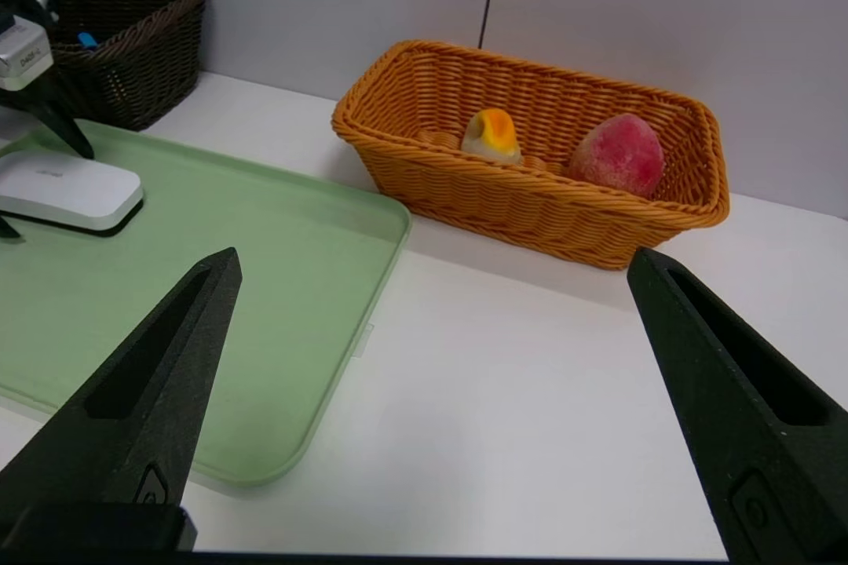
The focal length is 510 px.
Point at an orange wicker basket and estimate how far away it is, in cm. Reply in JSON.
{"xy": [403, 112], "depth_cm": 50.4}
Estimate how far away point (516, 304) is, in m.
0.39
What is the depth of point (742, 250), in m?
0.45
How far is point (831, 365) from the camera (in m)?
0.37
